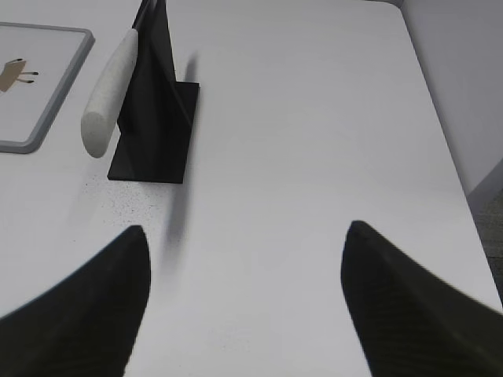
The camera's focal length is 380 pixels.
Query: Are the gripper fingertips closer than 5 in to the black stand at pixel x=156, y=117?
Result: No
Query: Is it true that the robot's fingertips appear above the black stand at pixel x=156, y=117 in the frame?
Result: No
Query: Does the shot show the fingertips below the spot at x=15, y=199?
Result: Yes
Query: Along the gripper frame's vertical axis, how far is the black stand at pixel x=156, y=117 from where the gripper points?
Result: 1.5 in down
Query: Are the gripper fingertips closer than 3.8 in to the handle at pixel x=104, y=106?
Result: No
